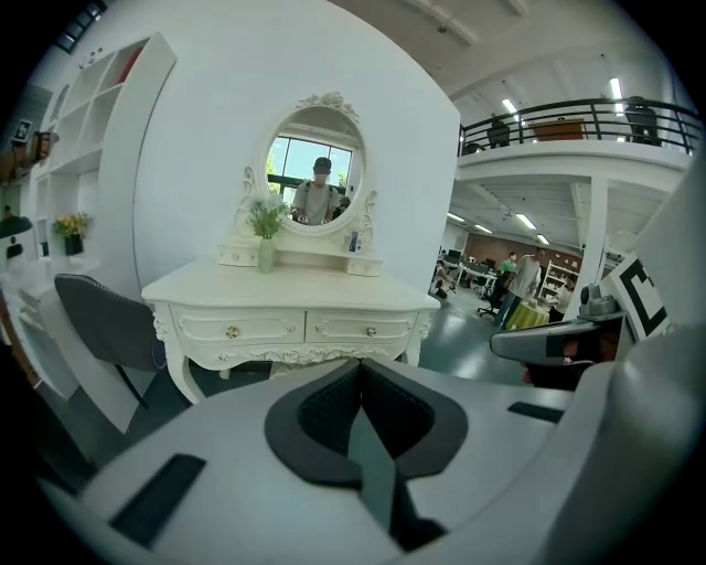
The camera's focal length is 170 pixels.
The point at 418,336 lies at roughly 63.4 cm from the camera.
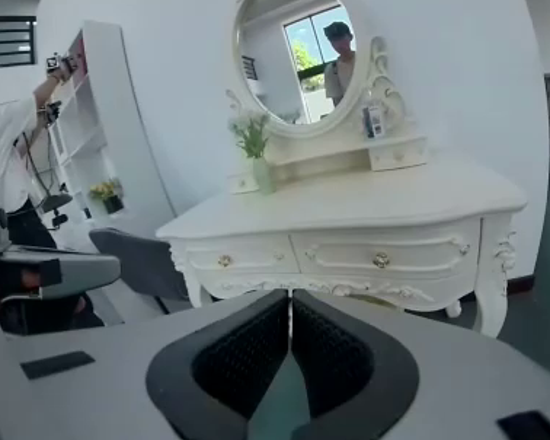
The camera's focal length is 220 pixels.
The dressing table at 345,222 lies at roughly 41.4 cm from the camera.
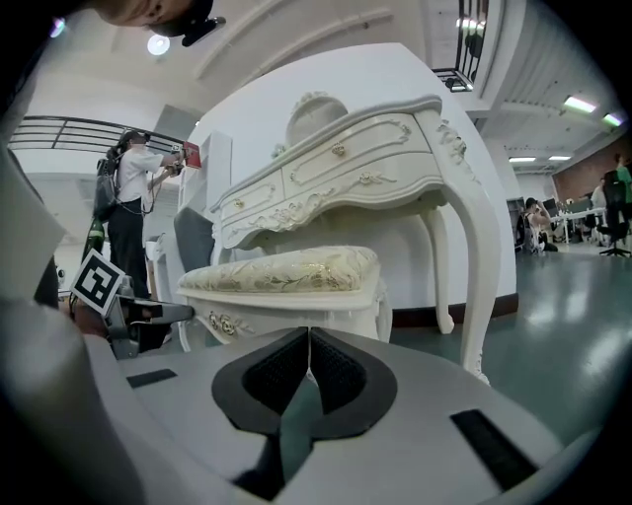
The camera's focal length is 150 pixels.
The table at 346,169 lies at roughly 32.0 cm from the camera.
